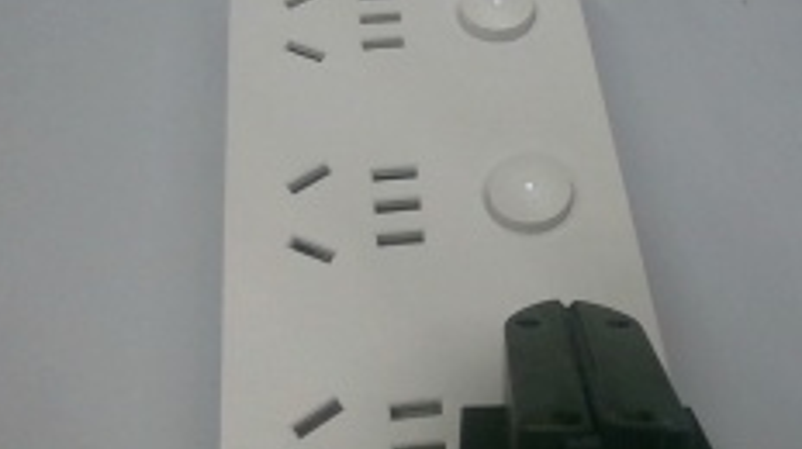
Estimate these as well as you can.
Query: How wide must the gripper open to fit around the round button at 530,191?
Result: approximately 0.6 in
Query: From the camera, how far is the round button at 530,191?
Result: approximately 4.9 in
